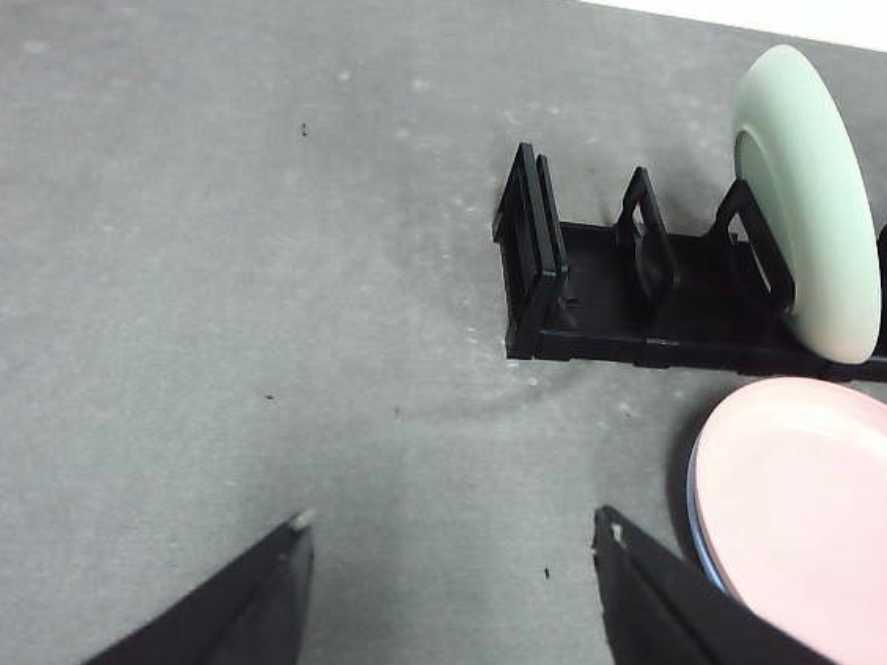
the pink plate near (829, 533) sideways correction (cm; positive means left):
-22
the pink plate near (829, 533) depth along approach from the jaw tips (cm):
25
